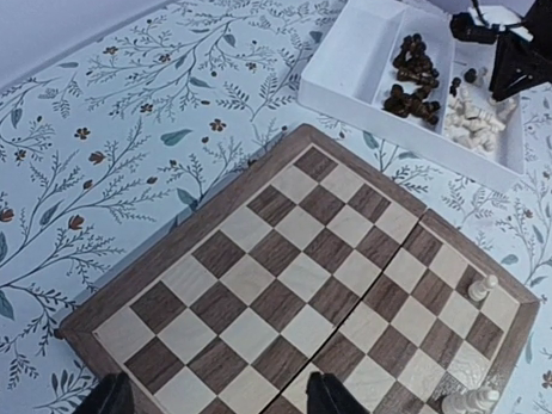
To grasp the board seen at [318, 301], the jaws have to slide right.
Moving straight along its axis, the tool tip reaches the level of the board seen at [318, 301] after 16 cm.
